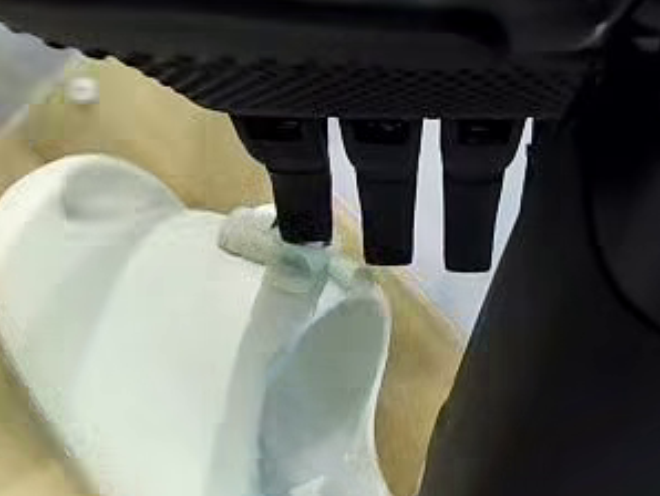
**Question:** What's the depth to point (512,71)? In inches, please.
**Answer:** 2.6

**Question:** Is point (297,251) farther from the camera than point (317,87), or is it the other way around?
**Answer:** point (297,251)

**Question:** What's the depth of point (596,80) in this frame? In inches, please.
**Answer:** 2.3

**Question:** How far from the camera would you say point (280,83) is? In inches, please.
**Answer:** 3.0

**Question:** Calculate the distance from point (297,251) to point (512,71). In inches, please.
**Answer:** 4.8

